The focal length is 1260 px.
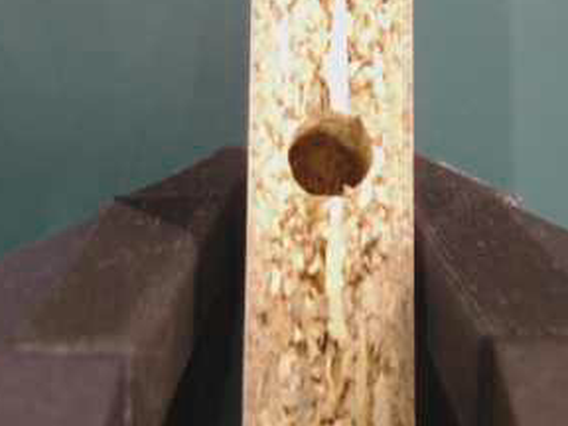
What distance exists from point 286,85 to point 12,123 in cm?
4.5

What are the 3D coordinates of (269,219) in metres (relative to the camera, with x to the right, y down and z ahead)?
(-0.002, 0.001, 0.134)

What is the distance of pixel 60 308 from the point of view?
0.10 metres

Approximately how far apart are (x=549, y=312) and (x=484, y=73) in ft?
0.25

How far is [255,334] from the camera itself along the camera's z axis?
0.13 meters

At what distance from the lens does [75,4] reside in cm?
16.7

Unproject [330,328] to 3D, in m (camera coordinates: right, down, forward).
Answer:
(0.005, 0.012, 0.128)

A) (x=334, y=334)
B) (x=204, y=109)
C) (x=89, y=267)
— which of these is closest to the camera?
(x=89, y=267)

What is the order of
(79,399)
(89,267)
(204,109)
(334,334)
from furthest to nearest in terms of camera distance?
(204,109)
(334,334)
(89,267)
(79,399)

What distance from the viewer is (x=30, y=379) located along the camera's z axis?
0.08 m

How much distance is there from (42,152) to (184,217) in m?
0.05

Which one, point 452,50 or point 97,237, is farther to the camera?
point 452,50

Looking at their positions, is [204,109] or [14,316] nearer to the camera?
[14,316]

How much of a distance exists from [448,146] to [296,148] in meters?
0.03

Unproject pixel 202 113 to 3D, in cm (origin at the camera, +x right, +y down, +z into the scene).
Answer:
(-1.1, -1.3, 16.5)

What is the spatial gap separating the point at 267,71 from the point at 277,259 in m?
0.02

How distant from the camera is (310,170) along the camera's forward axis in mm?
148

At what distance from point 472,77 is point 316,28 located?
0.04 metres

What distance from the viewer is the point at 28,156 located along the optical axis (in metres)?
0.16

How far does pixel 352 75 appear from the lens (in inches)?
5.42

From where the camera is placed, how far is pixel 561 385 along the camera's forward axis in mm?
84

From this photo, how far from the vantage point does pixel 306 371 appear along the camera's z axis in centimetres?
11.8
